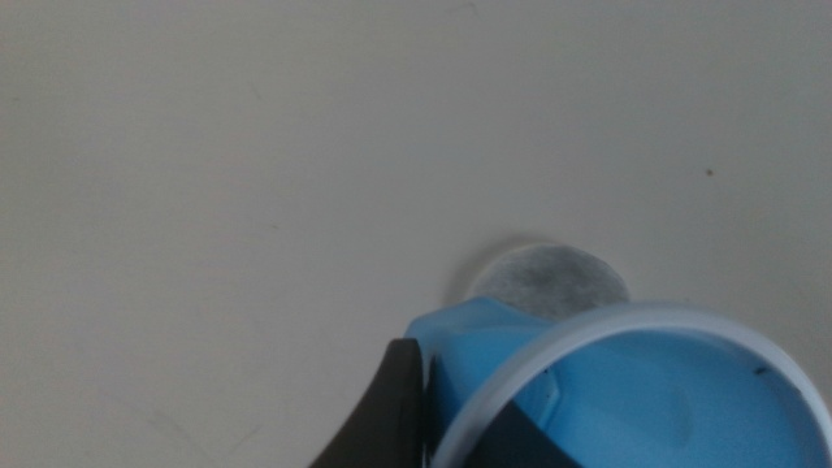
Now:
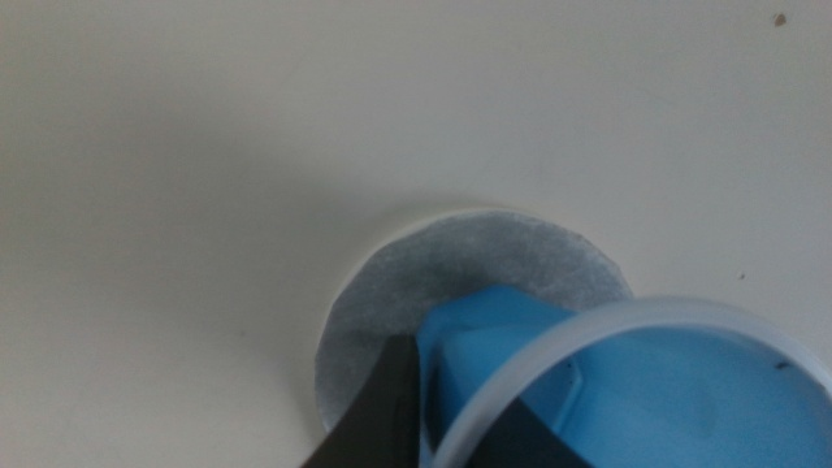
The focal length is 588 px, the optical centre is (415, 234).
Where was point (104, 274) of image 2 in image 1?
[383, 267]
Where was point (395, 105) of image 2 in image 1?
[526, 208]
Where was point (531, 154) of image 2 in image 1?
[588, 240]
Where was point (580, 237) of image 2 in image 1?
[611, 283]
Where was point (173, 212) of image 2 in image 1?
[419, 242]
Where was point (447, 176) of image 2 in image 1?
[548, 244]
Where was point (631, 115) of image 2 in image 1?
[638, 228]
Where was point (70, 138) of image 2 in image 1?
[382, 202]
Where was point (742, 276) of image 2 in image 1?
[693, 318]
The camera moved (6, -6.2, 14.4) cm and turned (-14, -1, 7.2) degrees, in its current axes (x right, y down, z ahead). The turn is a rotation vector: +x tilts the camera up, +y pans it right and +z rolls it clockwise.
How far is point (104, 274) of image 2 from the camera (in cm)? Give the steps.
In image 1: (383, 267)
Lens distortion: small
With the camera's turn undone = (383, 267) rotated by (14, 1, -7.2) degrees = (388, 126)
Disparity in x = 388 − 104 = 284 px
Pixels from centre = 388 − 415 = -27 px
Depth = (focal length × move right − pixels from centre × move ahead) / disparity = (588 × 6 − (-27) × 14.4) / 284 = (3528 − (-388.8)) / 284 = 3916.8 / 284 = 13.8 cm
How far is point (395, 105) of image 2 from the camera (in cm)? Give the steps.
In image 1: (526, 208)
Lens distortion: small
With the camera's turn undone = (526, 208) rotated by (14, 1, -7.2) degrees = (528, 44)
Disparity in x = 528 − 395 = 133 px
Pixels from centre = 528 − 415 = 113 px
Depth = (focal length × move right − pixels from centre × move ahead) / disparity = (588 × 6 − 113 × 14.4) / 133 = (3528 − 1627.2) / 133 = 1900.8 / 133 = 14.3 cm
